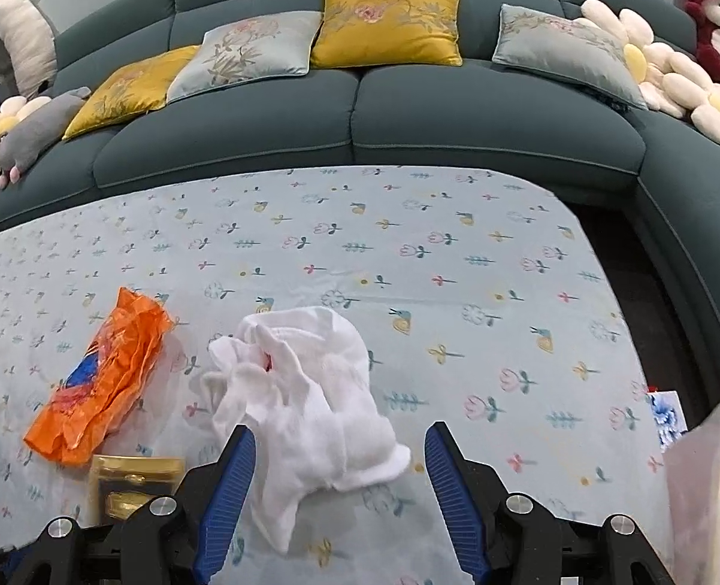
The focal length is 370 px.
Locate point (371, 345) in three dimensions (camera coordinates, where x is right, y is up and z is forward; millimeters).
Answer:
(7, -33, 233)

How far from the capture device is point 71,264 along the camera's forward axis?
33.5 cm

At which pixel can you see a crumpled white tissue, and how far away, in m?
(308,400), 0.156 m

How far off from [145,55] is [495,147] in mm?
1292

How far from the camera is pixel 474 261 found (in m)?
0.28

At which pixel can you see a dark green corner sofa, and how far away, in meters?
(356,113), 0.727 meters

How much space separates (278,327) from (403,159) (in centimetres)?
63.7

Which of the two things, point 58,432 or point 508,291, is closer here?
point 58,432

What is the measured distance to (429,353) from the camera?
0.739ft

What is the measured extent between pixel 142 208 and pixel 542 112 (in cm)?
78.0

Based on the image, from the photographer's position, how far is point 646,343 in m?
0.71

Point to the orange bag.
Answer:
(105, 382)

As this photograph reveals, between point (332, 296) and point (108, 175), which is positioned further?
point (108, 175)

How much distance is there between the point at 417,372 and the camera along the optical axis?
217mm

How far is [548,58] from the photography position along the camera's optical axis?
0.73 metres

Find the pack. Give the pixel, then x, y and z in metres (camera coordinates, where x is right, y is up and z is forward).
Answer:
(129, 484), at (-0.115, -0.092, 0.140)

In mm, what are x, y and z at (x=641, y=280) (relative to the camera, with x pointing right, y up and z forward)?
(809, 65, 847)

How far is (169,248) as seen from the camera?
32.6 centimetres

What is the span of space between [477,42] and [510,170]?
557 millimetres

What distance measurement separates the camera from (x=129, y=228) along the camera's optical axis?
366 mm

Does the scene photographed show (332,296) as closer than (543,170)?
Yes
